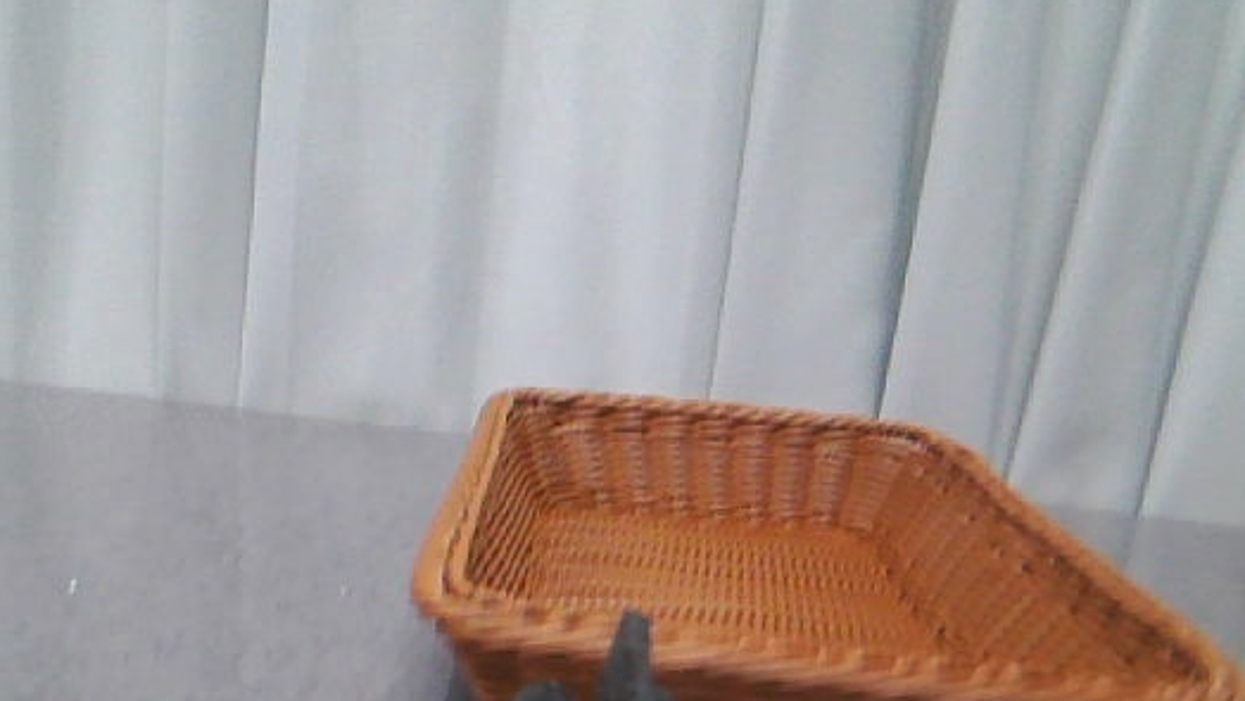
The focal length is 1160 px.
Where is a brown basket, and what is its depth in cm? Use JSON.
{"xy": [875, 628], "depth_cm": 48.8}
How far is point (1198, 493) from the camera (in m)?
0.801
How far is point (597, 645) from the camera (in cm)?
30.2
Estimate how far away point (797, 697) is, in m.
0.310
